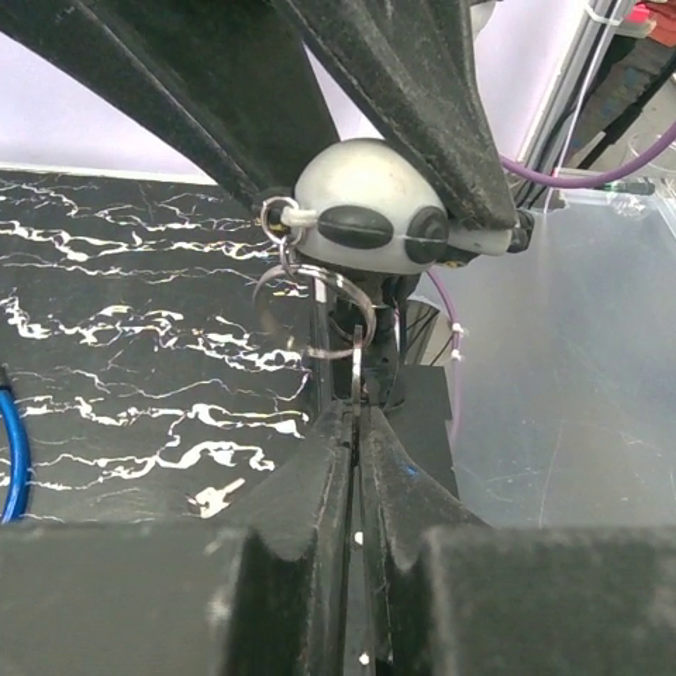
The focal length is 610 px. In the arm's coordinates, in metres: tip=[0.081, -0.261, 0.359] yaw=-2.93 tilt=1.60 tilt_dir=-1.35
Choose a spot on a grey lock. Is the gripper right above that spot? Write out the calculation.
Grey lock: at (369, 227)
Where the gripper would land: (353, 416)
Offset right in the picture ≈ -0.009 m, after correcting for the viewing angle (in raw pixels, the point is right of the landing spot)
Offset up in the picture ≈ -0.012 m, after correcting for the viewing angle (in raw pixels, the point is above the landing spot)
Picture right, in the arm's axes = (cos(yaw), sin(yaw)) = (cos(-2.93), sin(-2.93)) = (-0.978, -0.210)
Picture up, in the arm's axes = (-sin(yaw), cos(yaw)) = (0.210, -0.978)
Move = offset right · picture right + offset up · picture up = -0.009 · (-0.978, -0.210) + (-0.012) · (0.210, -0.978) = (0.006, 0.014) m
Target = tip + move = (0.081, -0.261) + (0.006, 0.014) = (0.087, -0.247) m
Length of the move = √(0.006² + 0.014²) = 0.015 m
Lined up (within 0.02 m)? 0.015 < 0.02, so yes
